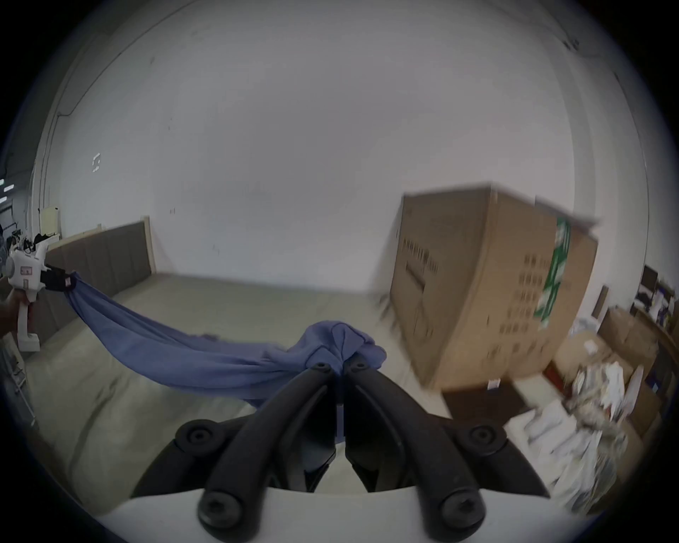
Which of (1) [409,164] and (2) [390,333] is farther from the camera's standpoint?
(1) [409,164]

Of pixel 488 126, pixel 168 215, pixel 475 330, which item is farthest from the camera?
pixel 168 215

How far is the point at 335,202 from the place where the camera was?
875 mm

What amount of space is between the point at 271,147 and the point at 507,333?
1.12 m

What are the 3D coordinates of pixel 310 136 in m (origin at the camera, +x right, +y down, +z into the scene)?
(-0.132, -0.615, 0.775)

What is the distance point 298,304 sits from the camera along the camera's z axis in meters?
0.82

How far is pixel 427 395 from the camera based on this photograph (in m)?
0.41

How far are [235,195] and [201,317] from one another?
602 mm

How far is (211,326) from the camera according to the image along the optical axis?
594 millimetres

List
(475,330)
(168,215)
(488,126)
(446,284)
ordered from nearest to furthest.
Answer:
(475,330), (446,284), (488,126), (168,215)

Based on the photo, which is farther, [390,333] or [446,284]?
[390,333]

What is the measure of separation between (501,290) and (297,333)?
22.95 inches

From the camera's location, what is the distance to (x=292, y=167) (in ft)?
2.71

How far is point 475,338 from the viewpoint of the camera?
36.0cm

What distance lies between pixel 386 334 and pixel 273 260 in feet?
2.11

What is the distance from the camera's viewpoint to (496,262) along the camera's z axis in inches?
11.79

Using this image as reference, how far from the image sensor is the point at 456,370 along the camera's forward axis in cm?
39.5

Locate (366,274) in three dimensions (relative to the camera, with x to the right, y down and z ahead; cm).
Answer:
(13.2, 1.5, 98.2)

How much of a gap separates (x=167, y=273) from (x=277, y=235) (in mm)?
862

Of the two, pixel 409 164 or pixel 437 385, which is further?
pixel 409 164

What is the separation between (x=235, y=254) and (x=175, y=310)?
0.43m

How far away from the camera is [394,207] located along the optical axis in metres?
0.87

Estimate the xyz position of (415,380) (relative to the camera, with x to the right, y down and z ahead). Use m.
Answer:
(0.206, 0.292, 0.467)
